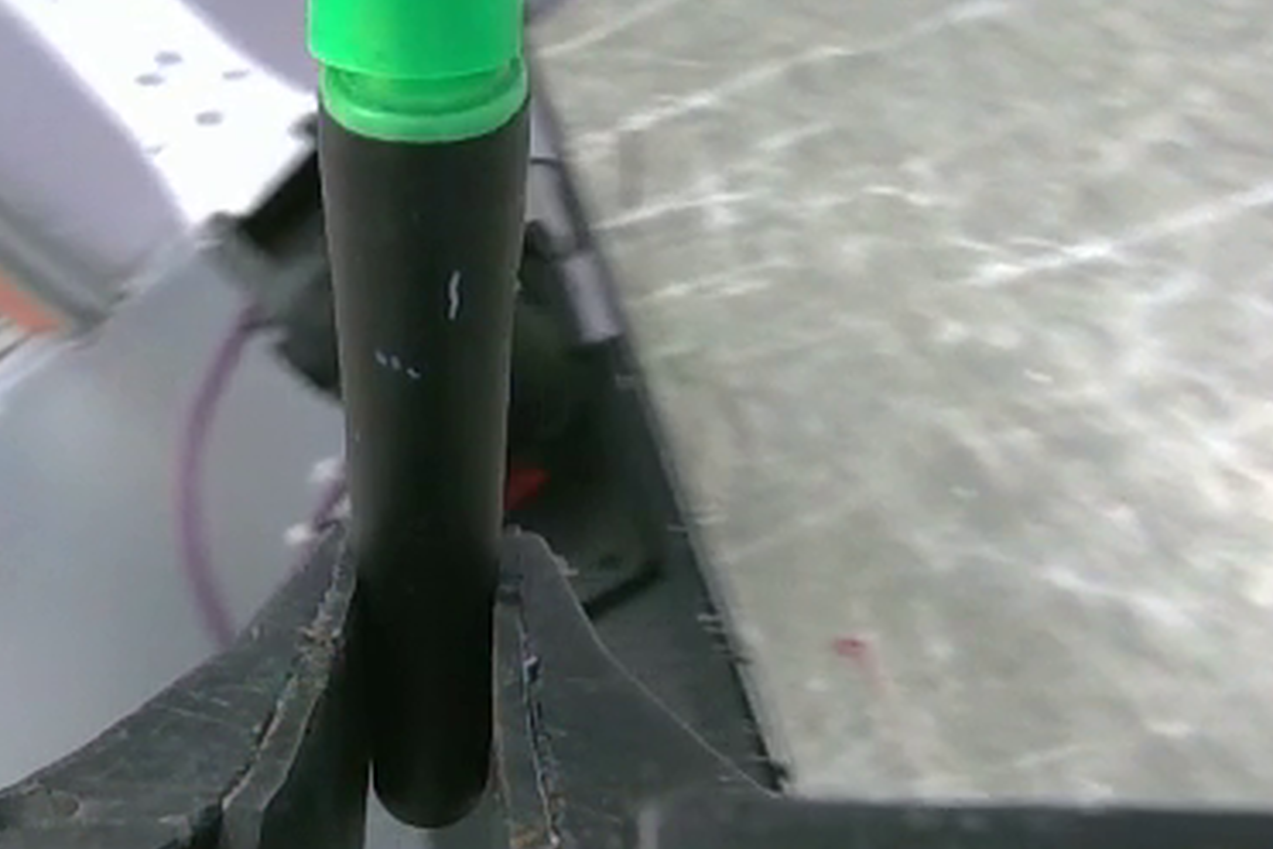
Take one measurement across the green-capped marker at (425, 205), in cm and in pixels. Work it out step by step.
Physical size ≈ 1.5 cm
Edge pixels: (327, 203), (522, 207)
Size in pixels = √((522 − 327)² + (207 − 203)²) = 195 px
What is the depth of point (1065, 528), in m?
0.385
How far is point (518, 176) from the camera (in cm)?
10.4
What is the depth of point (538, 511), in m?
0.499
